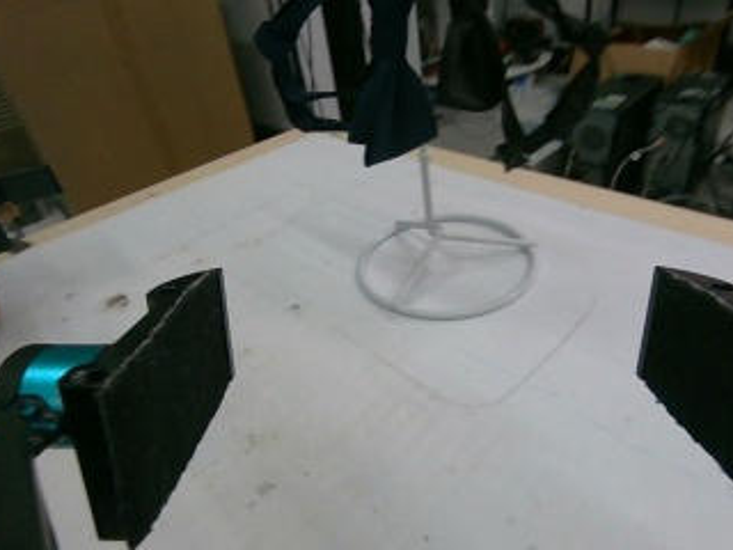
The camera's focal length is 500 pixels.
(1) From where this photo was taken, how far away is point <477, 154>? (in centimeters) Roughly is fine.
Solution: 218 centimeters.
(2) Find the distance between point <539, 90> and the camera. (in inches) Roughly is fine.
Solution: 104 inches.
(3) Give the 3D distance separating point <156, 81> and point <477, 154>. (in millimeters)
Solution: 1316 millimeters.
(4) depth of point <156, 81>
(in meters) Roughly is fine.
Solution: 1.85 meters.
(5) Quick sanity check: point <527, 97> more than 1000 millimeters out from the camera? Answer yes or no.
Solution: Yes.
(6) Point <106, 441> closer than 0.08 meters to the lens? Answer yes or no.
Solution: Yes.
